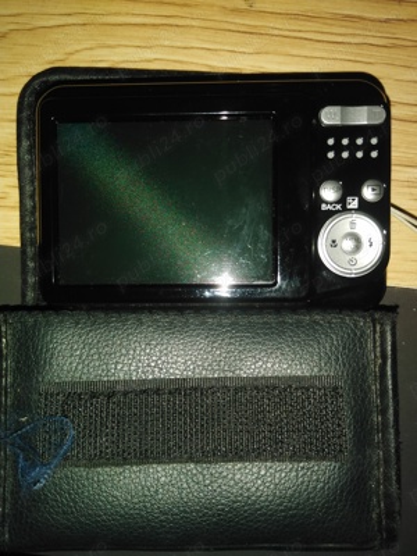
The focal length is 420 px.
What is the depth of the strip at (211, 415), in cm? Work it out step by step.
Opposite edges: (42, 413), (345, 407)
Actual size ≈ 7.8 cm
Apparent size = √((345 - 42)² + (413 - 407)²) = 303 px
Depth = focal length · actual size / apparent size = 420 · 7.8 / 303 = 10.8 cm
